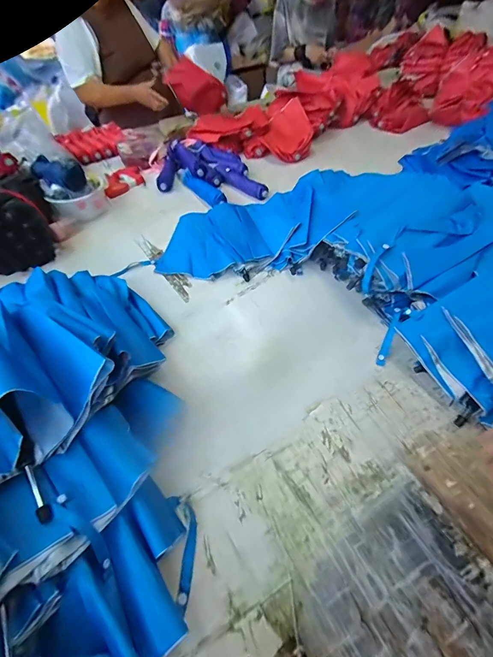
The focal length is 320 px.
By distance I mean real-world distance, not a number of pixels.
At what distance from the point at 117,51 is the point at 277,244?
1.278m

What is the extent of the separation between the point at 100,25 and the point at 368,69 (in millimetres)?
1636

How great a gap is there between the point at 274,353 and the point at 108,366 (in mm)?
317

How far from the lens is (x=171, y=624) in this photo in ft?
1.253

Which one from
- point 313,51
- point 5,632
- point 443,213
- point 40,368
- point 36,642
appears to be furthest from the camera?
point 313,51

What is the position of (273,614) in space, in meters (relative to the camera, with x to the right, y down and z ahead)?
(0.035, 0.371, 0.414)

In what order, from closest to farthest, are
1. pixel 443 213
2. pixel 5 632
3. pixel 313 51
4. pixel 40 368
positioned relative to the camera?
pixel 5 632
pixel 40 368
pixel 443 213
pixel 313 51

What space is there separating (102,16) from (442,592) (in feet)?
6.835

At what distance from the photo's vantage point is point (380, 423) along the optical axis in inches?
22.27

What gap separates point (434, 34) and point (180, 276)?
193.2 cm

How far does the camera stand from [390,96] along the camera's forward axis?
149.1cm

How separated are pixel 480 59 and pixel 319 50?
1021 millimetres

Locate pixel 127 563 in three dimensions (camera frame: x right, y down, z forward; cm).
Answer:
(-15.4, 30.5, 41.4)

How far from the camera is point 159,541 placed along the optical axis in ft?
1.423

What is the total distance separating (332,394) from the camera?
23.87 inches

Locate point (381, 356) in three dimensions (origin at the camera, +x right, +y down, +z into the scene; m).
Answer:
(0.276, 0.056, 0.652)

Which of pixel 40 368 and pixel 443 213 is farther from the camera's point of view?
pixel 443 213

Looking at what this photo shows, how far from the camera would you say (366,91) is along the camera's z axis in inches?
60.93

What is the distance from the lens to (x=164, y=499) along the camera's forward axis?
1.623ft

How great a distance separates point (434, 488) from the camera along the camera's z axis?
50.0cm

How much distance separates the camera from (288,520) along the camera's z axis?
480mm

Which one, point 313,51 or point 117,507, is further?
point 313,51
